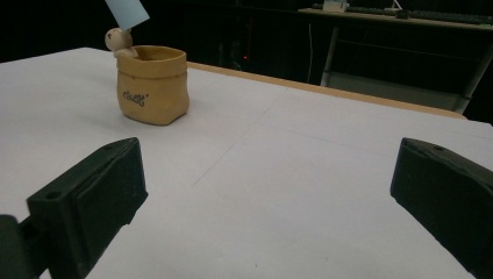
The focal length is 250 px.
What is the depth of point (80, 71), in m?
0.457
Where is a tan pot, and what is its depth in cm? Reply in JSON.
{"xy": [151, 88], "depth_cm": 27.4}
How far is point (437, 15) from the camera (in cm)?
114.2
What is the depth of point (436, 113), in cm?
41.7
